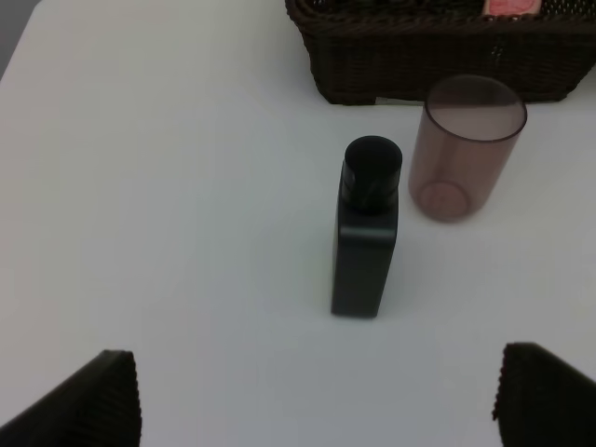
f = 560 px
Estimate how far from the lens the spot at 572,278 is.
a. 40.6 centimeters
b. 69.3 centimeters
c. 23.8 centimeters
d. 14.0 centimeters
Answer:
a. 40.6 centimeters
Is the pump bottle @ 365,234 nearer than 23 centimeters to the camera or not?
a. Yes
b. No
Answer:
b. No
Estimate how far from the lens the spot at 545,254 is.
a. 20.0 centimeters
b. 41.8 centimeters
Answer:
b. 41.8 centimeters
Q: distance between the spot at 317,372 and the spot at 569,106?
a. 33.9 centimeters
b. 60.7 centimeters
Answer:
a. 33.9 centimeters
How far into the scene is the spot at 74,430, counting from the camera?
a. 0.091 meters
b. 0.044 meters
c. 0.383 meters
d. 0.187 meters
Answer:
a. 0.091 meters
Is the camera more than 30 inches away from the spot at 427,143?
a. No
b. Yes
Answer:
a. No
